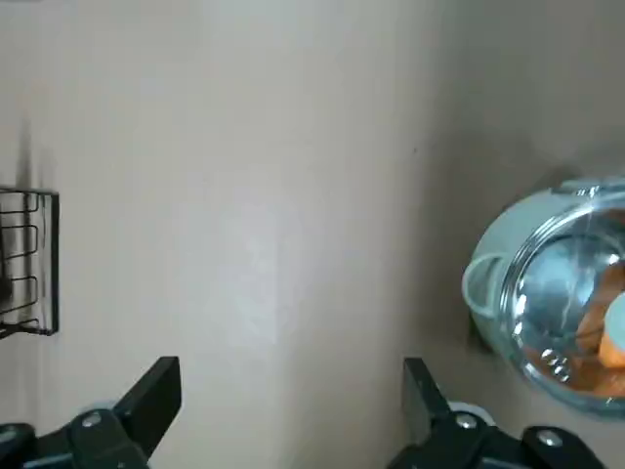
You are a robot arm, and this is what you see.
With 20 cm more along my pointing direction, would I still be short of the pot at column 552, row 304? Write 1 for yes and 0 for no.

1

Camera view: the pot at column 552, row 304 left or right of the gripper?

Right

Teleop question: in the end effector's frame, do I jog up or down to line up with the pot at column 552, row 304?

Down

